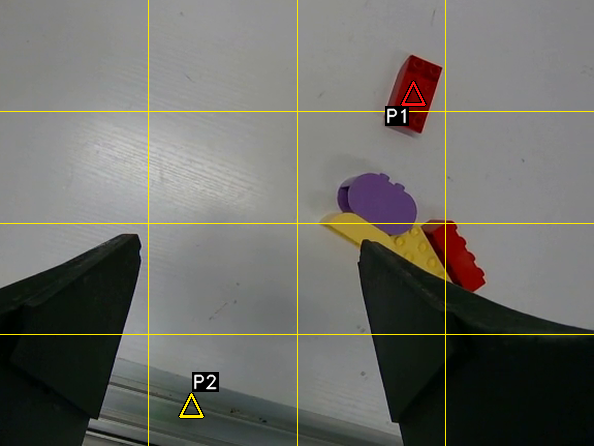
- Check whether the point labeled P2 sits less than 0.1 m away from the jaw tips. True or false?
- false
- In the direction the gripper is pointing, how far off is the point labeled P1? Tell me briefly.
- Around 0.217 m to go.
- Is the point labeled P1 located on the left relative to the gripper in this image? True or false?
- false
